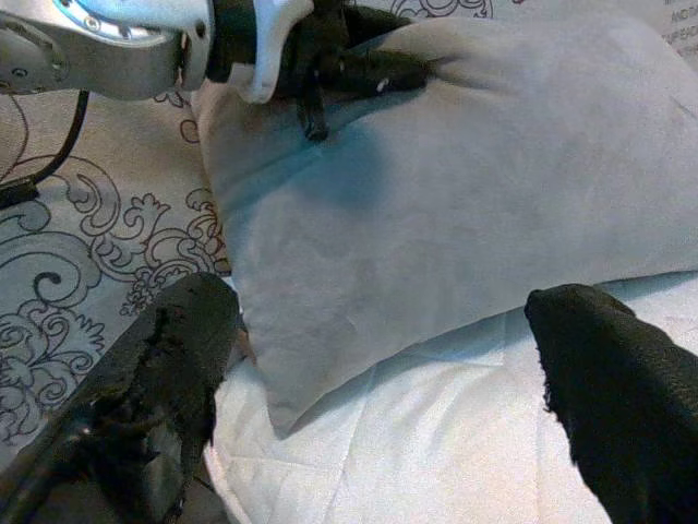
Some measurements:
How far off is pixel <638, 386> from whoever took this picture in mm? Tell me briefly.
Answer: Roughly 66 millimetres.
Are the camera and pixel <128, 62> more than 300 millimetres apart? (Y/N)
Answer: N
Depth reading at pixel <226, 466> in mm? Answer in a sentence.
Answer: It's roughly 309 millimetres from the lens.
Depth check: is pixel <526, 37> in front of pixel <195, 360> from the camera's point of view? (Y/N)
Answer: N
